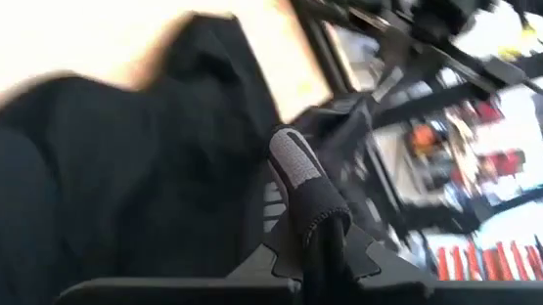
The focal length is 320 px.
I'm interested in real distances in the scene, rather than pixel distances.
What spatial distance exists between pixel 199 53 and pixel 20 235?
20.0cm

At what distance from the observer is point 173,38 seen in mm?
281

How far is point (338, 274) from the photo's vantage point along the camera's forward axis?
0.063 m

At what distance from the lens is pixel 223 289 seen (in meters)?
0.034

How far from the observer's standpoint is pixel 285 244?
71 mm

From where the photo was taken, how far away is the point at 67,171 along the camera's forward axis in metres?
0.175

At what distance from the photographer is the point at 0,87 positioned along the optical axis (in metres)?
0.167

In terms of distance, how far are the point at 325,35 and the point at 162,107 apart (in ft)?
1.331

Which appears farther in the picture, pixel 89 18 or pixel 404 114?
pixel 404 114

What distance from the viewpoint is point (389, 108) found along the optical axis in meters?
0.555

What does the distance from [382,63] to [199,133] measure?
8.05 inches

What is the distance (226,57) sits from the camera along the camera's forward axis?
0.316 m

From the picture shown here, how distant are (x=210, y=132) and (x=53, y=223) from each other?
141 millimetres

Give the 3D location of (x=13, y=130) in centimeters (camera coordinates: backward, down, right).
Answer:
(-16.2, -1.1, -13.3)

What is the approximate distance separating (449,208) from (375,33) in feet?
1.381

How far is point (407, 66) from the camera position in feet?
1.057

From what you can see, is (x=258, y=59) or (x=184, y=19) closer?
(x=184, y=19)

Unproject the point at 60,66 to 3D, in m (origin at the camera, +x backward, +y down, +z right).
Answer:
(-0.195, -0.052, -0.129)

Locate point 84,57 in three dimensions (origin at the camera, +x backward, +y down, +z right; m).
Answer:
(-0.209, -0.062, -0.123)

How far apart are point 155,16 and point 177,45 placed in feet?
0.093

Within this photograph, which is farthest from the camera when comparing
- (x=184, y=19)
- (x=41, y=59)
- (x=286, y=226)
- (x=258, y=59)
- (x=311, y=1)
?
(x=311, y=1)

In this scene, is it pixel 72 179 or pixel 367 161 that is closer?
pixel 72 179

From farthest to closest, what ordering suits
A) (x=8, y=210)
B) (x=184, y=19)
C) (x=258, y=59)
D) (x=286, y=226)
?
(x=258, y=59) > (x=184, y=19) > (x=8, y=210) > (x=286, y=226)
